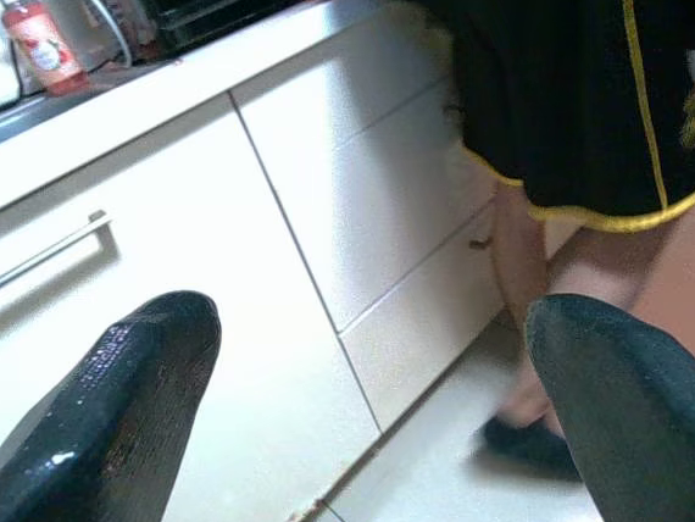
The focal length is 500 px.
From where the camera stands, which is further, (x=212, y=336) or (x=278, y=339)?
(x=278, y=339)

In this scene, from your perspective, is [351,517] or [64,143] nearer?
[64,143]

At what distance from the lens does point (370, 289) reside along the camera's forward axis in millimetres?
700

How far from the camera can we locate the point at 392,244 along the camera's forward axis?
69.9cm

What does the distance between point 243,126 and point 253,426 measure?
0.377 meters

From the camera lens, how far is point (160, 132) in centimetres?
45.1

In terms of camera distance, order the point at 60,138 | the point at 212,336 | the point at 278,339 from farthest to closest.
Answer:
the point at 278,339 > the point at 60,138 > the point at 212,336

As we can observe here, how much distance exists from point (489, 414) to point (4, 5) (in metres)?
0.959

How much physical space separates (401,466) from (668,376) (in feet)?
2.698

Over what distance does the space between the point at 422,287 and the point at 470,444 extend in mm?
278

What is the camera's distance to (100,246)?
44.6cm

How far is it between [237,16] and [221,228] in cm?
29.6

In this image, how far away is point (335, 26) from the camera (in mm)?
537

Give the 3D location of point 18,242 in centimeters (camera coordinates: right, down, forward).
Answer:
(-27.2, -1.6, 40.2)

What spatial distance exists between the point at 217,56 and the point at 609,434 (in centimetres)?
46.9

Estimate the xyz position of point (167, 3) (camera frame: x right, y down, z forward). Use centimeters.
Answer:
(-22.7, -32.6, 61.9)

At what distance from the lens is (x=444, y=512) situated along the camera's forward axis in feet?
2.485

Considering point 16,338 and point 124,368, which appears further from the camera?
point 16,338

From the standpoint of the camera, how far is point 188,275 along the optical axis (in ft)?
1.686

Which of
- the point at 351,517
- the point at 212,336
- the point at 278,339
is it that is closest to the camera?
the point at 212,336

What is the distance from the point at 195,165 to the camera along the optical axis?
0.484 m

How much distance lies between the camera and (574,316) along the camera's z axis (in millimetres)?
88

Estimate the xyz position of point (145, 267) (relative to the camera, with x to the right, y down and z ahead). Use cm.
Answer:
(-19.7, 0.7, 48.0)
